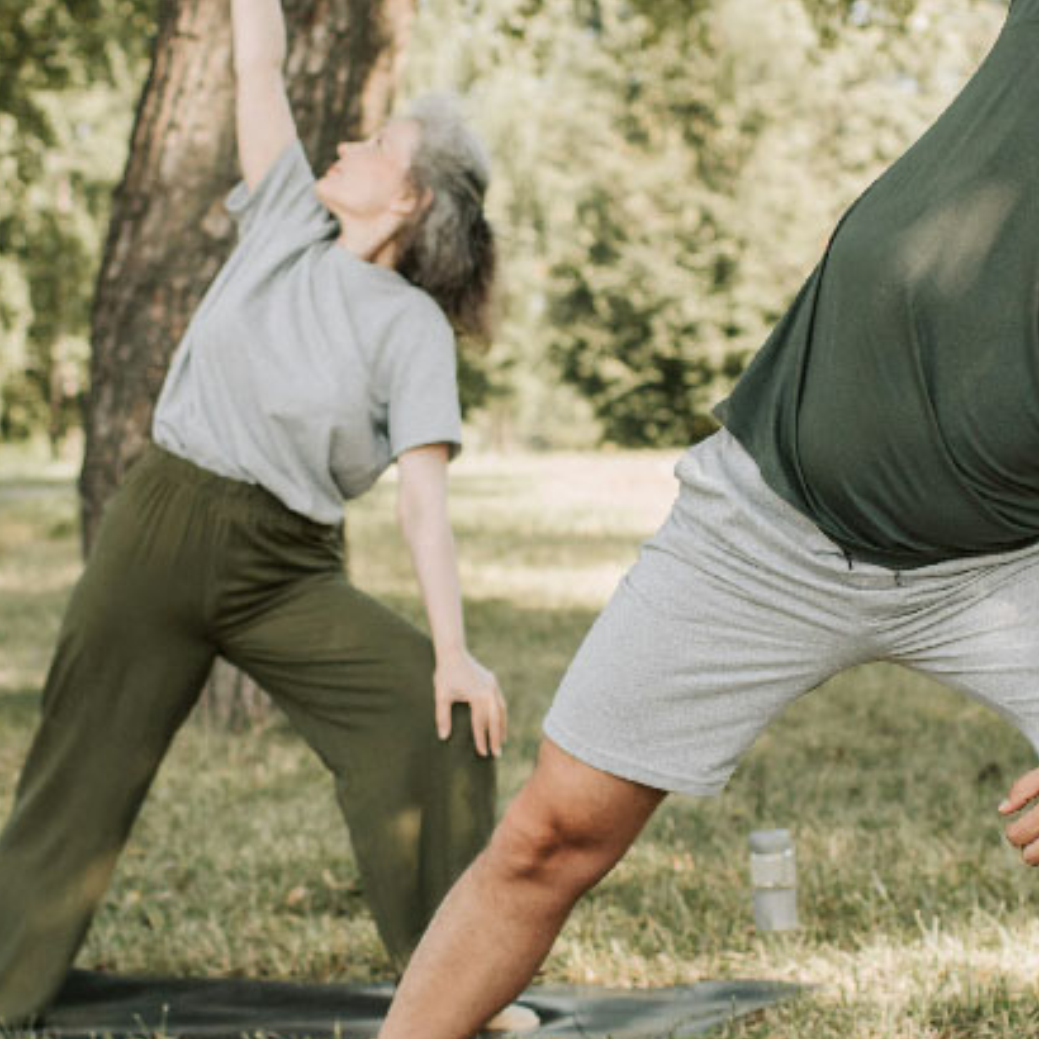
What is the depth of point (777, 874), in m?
5.652
